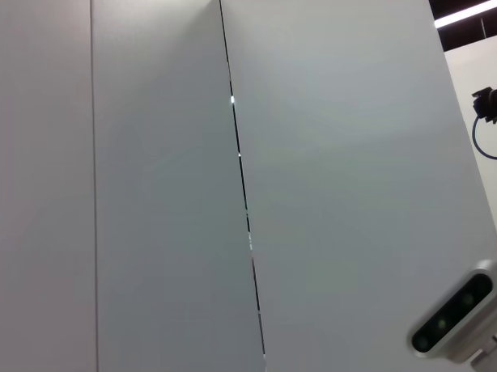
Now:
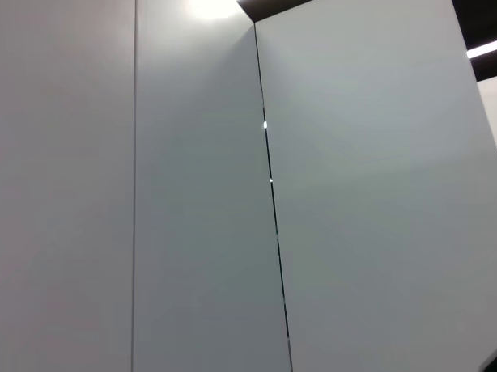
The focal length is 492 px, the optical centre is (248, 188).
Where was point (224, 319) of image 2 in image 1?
[193, 297]
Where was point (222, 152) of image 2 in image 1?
[187, 126]
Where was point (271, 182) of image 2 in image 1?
[239, 156]
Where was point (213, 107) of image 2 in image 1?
[177, 80]
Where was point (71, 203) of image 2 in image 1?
[25, 183]
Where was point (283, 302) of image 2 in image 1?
[253, 277]
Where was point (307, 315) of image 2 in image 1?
[277, 289]
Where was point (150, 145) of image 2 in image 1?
[110, 120]
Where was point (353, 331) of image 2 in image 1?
[322, 303]
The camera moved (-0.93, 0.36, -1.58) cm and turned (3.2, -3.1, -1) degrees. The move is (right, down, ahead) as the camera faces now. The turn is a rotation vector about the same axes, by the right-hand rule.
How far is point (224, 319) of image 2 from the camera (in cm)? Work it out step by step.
Match in image 1: (193, 297)
Lens distortion: small
With the camera's turn undone = (193, 297) rotated by (-3.2, 3.1, 1) degrees = (217, 325)
Shift in x = 217 - 224 = -7 px, too small to triangulate
Depth ≈ 74.2 cm
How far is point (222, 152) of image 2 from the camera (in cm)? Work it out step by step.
Match in image 1: (187, 126)
Lens distortion: small
With the camera's turn undone = (187, 126) rotated by (-3.2, 3.1, 1) degrees = (215, 153)
Shift in x = 215 - 222 = -7 px, too small to triangulate
Depth ≈ 87.4 cm
